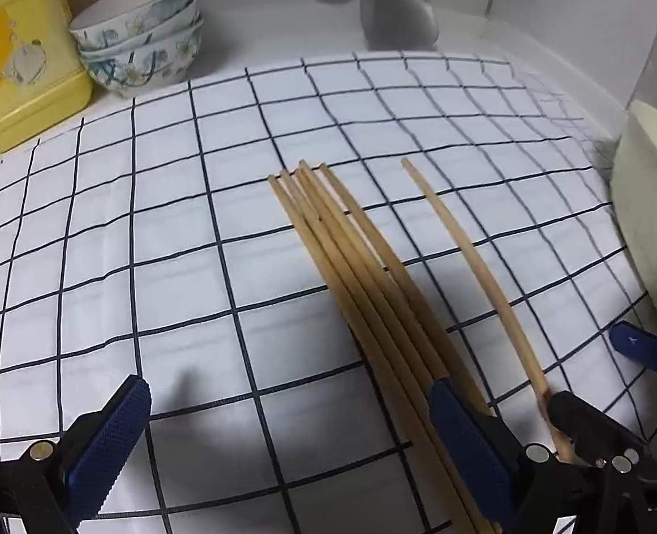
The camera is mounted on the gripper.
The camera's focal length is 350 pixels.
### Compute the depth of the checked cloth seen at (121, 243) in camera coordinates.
Approx. 0.163m.

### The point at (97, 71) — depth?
Approx. 0.207m.

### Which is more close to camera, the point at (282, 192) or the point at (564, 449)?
The point at (564, 449).

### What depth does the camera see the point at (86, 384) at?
Approx. 0.120m.

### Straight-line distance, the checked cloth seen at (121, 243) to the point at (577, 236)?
Approx. 0.284m.

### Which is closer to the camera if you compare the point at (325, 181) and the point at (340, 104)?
The point at (325, 181).

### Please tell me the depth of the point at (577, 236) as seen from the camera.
Approx. 0.192m.

